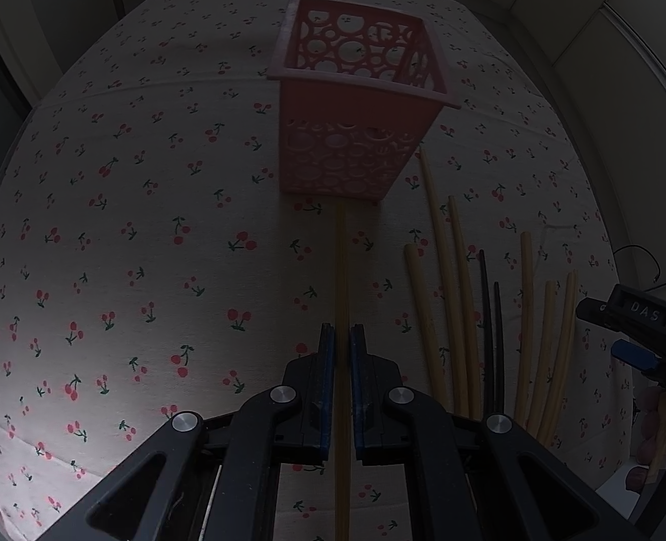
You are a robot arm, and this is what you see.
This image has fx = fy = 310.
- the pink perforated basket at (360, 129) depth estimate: 13.2 cm
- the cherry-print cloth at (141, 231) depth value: 17.2 cm
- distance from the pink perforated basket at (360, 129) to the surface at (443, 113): 15.2 cm
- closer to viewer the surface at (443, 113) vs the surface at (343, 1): The surface at (343, 1)
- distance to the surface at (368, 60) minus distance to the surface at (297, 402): 8.2 cm
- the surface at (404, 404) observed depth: 7.3 cm
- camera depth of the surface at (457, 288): 19.3 cm
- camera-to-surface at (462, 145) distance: 22.9 cm
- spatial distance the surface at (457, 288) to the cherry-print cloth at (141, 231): 20.7 cm
